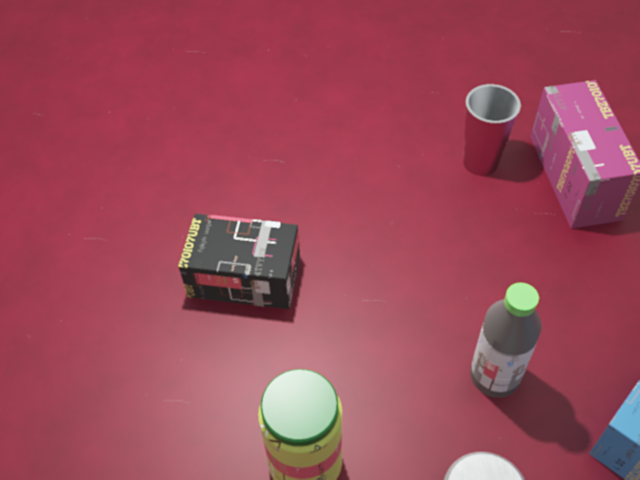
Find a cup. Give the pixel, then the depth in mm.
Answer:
[487,133], 999 mm

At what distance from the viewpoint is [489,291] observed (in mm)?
970

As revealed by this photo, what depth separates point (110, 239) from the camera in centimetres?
102.8

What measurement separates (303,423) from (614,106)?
0.71 metres

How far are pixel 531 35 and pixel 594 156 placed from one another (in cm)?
34.8

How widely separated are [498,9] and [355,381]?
0.69m

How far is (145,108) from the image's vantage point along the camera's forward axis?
1.17 meters

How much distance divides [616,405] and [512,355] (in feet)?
0.54

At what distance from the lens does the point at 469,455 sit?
81.7cm

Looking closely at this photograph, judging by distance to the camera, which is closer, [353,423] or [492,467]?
[492,467]

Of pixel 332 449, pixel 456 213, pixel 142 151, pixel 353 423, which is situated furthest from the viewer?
pixel 142 151

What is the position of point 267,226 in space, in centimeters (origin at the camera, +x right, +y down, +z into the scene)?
(-6.2, -1.6, 95.0)

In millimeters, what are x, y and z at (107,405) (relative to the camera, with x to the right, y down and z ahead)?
(-237, 185, 894)

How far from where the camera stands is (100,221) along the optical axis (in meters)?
1.05

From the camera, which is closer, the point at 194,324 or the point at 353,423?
the point at 353,423

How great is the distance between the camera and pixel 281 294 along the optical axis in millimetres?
935

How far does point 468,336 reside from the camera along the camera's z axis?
0.94 meters

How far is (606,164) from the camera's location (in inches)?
37.75
